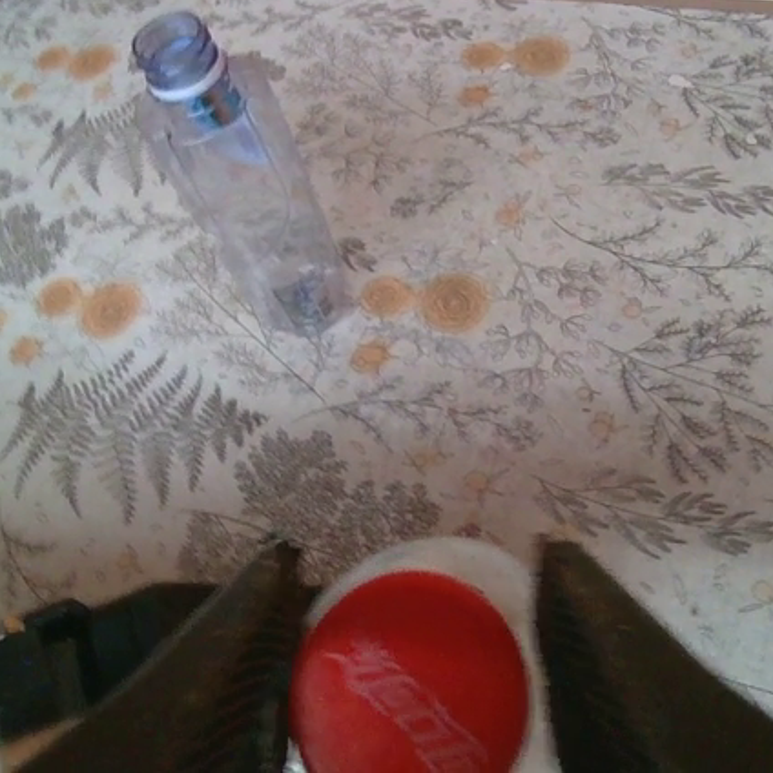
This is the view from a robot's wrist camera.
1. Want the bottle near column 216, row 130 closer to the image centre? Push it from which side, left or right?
Left
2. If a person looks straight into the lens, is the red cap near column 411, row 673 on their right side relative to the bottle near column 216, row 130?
No
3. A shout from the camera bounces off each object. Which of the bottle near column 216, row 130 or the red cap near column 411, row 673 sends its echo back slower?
The bottle
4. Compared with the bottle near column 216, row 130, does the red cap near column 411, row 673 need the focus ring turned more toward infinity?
No
